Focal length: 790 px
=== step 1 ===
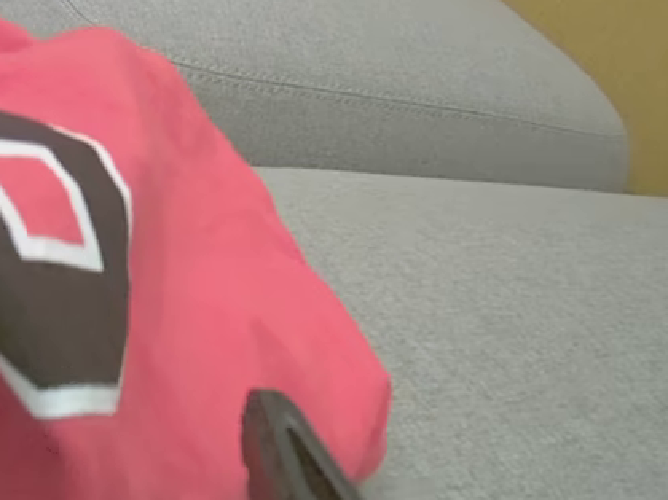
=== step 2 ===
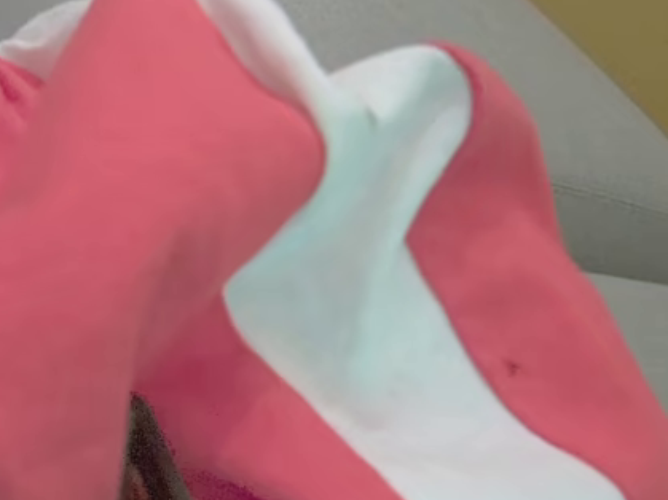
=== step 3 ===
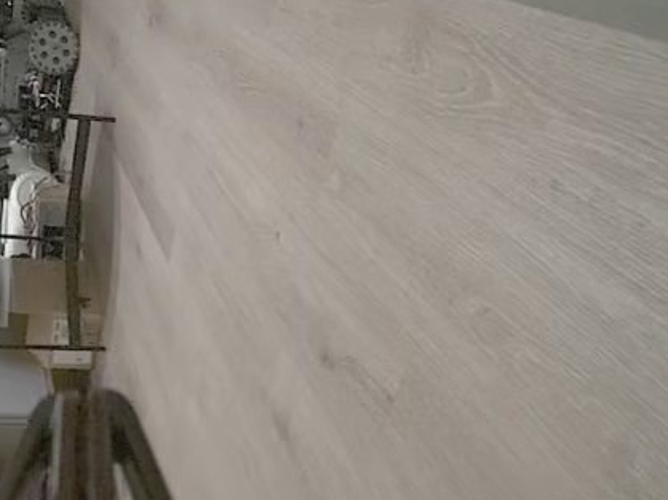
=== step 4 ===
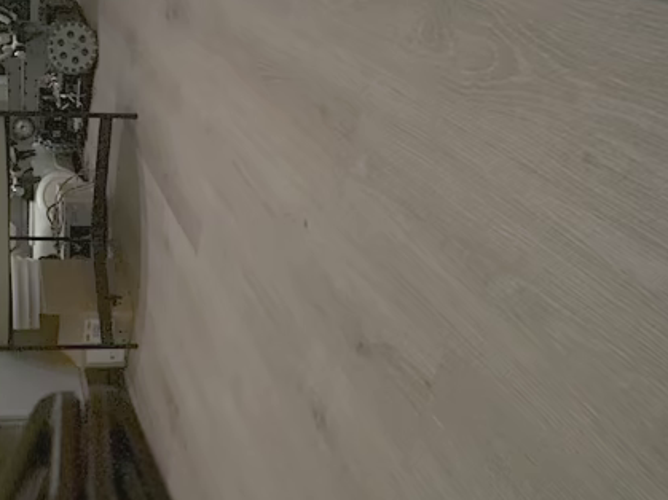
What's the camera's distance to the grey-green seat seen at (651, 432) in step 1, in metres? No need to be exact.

0.34 metres

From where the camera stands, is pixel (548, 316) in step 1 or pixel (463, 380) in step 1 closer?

pixel (463, 380) in step 1

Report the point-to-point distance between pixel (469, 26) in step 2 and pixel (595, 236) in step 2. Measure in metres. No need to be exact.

0.22 metres

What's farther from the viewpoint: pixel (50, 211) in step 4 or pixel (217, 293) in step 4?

pixel (50, 211) in step 4

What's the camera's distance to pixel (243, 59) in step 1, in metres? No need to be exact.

0.52 metres

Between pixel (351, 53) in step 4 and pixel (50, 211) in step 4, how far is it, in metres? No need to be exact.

2.22 metres

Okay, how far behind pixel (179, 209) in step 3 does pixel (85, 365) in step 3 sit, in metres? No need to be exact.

0.77 metres

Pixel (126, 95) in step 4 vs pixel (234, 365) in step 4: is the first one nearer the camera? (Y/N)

N

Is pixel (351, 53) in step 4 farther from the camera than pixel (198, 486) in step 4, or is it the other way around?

pixel (198, 486) in step 4

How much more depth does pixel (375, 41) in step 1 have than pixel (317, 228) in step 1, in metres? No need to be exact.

0.27 metres

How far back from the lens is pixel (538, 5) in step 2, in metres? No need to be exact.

1.03 metres

